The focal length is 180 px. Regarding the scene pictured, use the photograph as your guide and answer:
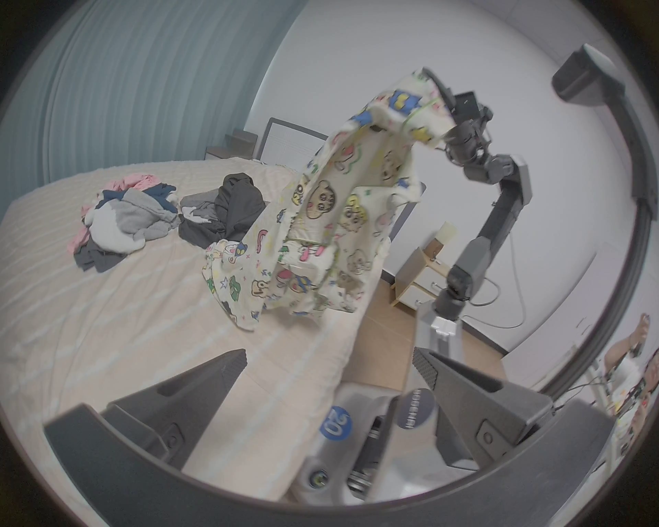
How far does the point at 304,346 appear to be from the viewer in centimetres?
35.3

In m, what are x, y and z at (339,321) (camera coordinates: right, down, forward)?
(0.028, 0.152, 0.450)

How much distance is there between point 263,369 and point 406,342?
1.118 m

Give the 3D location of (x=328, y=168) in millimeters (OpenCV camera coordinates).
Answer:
(0, -116, 202)

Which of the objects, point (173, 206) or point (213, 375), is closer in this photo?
point (213, 375)

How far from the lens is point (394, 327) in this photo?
1181 mm

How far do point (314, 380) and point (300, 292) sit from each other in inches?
7.10

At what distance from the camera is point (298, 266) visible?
0.796 feet

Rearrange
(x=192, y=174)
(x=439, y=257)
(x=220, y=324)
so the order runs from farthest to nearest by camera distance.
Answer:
(x=439, y=257)
(x=192, y=174)
(x=220, y=324)

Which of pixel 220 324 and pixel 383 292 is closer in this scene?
pixel 220 324

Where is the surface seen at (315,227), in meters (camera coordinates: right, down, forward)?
(-0.018, -0.049, 0.241)

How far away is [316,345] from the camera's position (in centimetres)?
36.8

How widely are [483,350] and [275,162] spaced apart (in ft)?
9.090

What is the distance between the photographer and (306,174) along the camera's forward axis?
7.98 inches

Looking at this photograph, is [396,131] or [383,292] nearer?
[396,131]

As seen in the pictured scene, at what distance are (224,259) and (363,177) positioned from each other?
0.313 metres

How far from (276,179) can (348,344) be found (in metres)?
1.038

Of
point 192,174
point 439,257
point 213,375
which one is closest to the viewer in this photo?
point 213,375

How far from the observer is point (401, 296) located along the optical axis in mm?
1253

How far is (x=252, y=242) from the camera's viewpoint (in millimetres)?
292

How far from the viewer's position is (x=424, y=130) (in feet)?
0.460

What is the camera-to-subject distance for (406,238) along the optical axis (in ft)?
4.397

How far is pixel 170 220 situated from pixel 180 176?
1.762 ft
